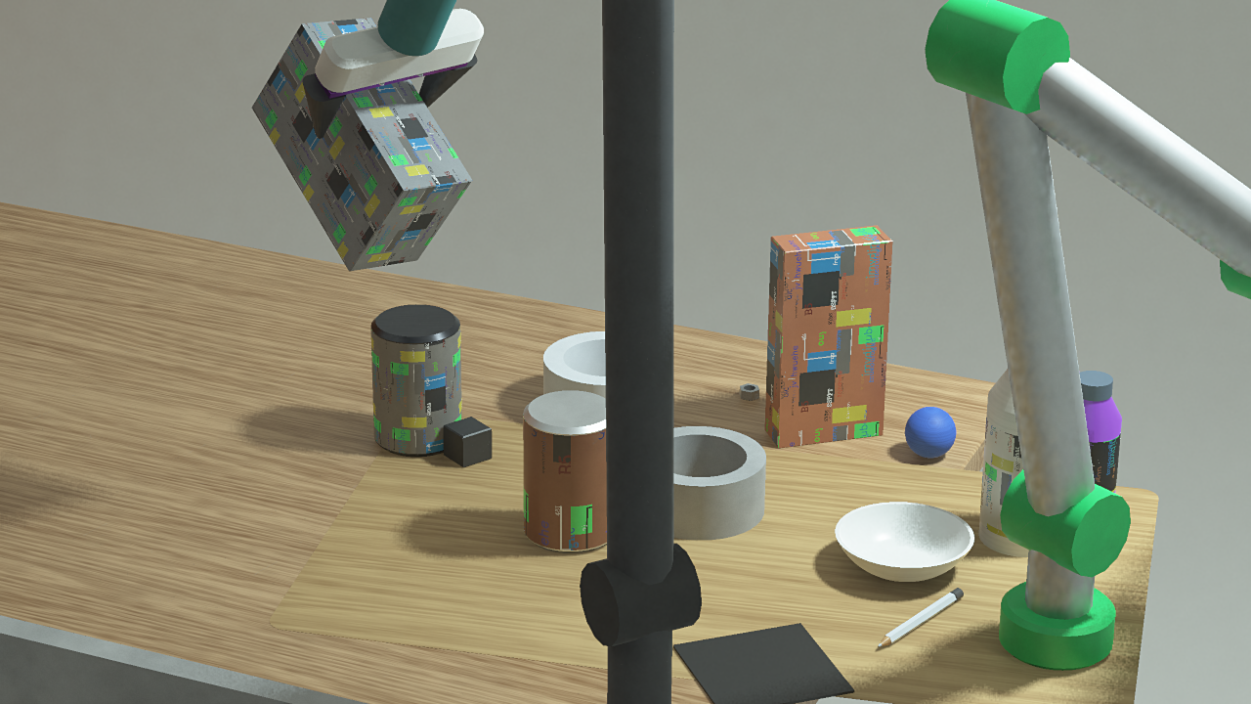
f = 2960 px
camera to the cube near (467, 442) distance pls
(Unit: centimeters) Roughly is fine. Don't use digits.
two hundred forty-five centimetres
Between the nut near (749, 392) and the tile near (763, 667), which is at greater depth?
the nut
Could you estimate how far the spot at (447, 426) is from the camera (centimeters)? Roughly is fine. Don't use digits.
two hundred forty-six centimetres
need distance the cube near (467, 442) to the bowl near (904, 540)
(Unit: centimeters) Roughly is fine. Don't use digits.
thirty-seven centimetres
Depth check: which is nearer the camera, the spot at (771, 179) or the bowl near (904, 540)?
the bowl near (904, 540)
